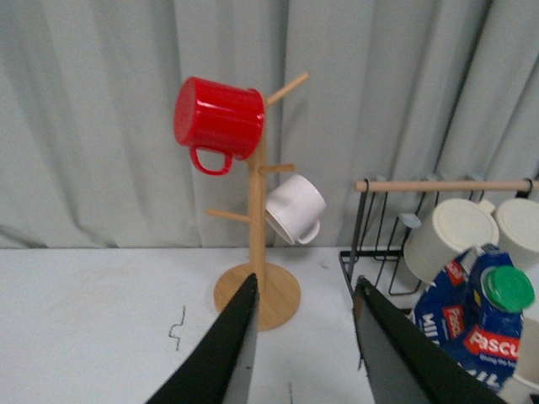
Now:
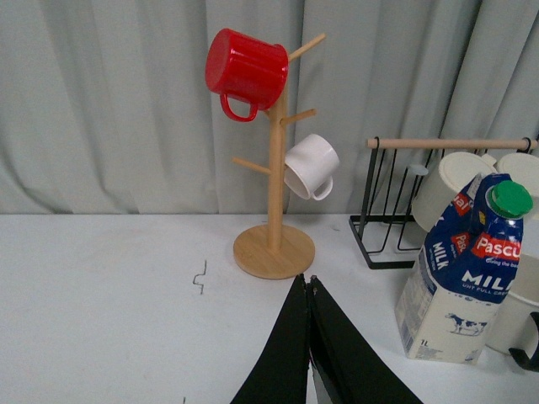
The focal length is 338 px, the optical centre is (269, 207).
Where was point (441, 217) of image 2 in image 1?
[433, 283]
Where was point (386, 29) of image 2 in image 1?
[376, 64]
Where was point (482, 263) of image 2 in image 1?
[475, 359]
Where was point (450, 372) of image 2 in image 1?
out of view
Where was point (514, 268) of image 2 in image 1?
[512, 367]
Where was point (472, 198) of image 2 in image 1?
[466, 271]
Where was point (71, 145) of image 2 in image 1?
[39, 183]
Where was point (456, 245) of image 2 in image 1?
[448, 321]
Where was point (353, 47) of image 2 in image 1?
[340, 84]
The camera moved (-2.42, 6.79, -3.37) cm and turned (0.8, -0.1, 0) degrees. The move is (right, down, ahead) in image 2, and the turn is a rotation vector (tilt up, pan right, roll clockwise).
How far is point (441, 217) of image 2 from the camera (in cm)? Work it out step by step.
Match in image 1: (433, 283)
Lens distortion: small
Corrected for the turn = (433, 283) rotated by (-0.8, 0.1, 0) degrees = (434, 288)
Disparity in y = 288 - 217 = 71 px
Pixels from centre = 288 - 207 = 81 px
Depth = (focal length × move down - pixels from centre × move ahead) / disparity = (338 × 6.79 - 81 × (-3.37)) / 71 = (2295.02 - (-272.97)) / 71 = 2567.99 / 71 = 36.2 cm
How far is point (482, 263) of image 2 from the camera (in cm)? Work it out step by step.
Match in image 1: (475, 359)
Lens distortion: small
Corrected for the turn = (475, 359) rotated by (-0.8, 0.1, 0) degrees = (477, 365)
Disparity in y = 365 - 263 = 102 px
Pixels from centre = 365 - 207 = 158 px
Depth = (focal length × move down - pixels from centre × move ahead) / disparity = (338 × 6.79 - 158 × (-3.37)) / 102 = (2295.02 - (-532.46)) / 102 = 2827.48 / 102 = 27.7 cm
